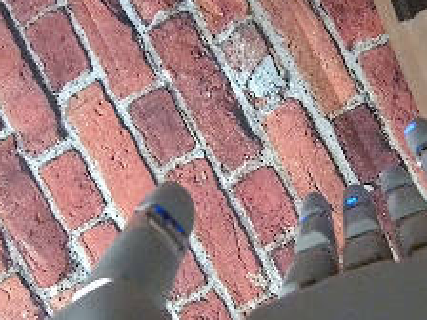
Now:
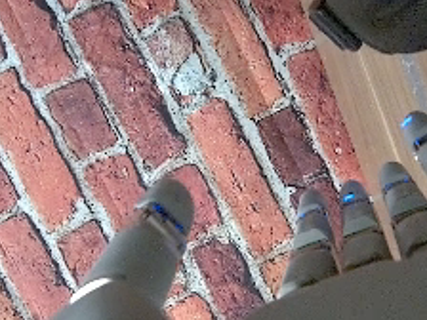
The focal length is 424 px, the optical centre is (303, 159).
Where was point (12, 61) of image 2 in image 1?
[97, 74]
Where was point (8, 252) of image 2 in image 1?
[97, 257]
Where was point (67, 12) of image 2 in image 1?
[147, 24]
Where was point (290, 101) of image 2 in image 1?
[364, 98]
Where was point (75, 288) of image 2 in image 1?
hidden
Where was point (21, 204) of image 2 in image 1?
[108, 211]
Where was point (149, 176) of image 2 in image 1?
[227, 179]
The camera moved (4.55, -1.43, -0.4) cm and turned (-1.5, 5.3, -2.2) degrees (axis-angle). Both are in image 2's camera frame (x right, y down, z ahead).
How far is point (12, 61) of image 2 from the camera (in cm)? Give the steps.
In image 1: (97, 74)
Lens distortion: small, but non-square pixels can throw off triangulation
Depth by eye ≈ 50.6 cm
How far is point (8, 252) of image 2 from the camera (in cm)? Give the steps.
In image 1: (97, 257)
Lens distortion: small, but non-square pixels can throw off triangulation
Depth by eye ≈ 51.5 cm
